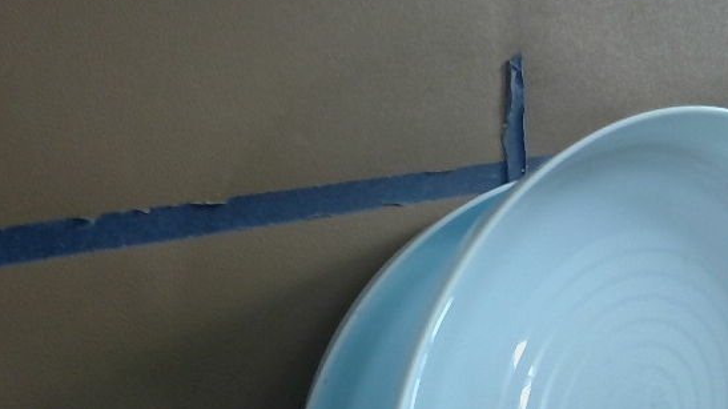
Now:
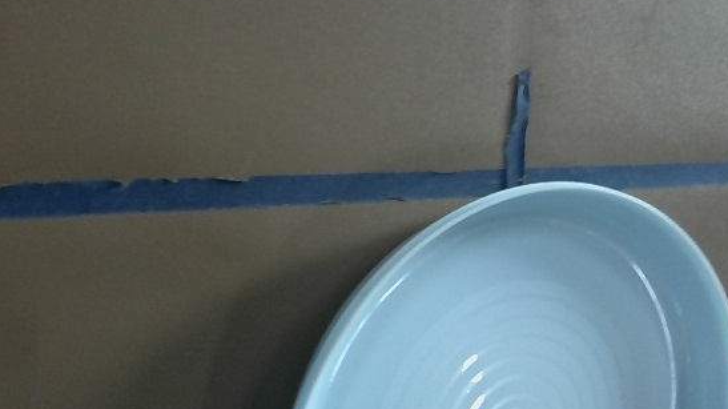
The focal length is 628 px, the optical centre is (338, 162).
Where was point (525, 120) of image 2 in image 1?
[521, 107]
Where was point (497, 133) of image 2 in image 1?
[492, 126]
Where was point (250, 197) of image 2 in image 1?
[231, 221]
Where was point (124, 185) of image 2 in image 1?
[91, 222]
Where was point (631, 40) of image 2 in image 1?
[626, 12]
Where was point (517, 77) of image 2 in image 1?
[508, 63]
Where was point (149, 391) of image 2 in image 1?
out of view
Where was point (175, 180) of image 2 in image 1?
[147, 210]
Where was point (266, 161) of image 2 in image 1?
[245, 180]
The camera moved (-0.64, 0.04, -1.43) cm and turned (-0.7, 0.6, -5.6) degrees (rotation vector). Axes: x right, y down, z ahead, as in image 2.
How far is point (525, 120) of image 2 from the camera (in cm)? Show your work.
Same point in image 1: (521, 107)
Lens distortion: small
With the camera's turn undone = (521, 107) rotated by (0.7, -0.6, 5.6) degrees = (519, 117)
Parallax in x = 519 - 525 = -6 px, too small to triangulate
Estimated depth ≈ 21.8 cm
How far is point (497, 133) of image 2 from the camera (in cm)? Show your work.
Same point in image 1: (492, 126)
Lens distortion: small
With the camera's turn undone = (492, 126) rotated by (0.7, -0.6, 5.6) degrees = (488, 133)
Parallax in x = 488 - 497 = -9 px, too small to triangulate
Estimated depth ≈ 21.5 cm
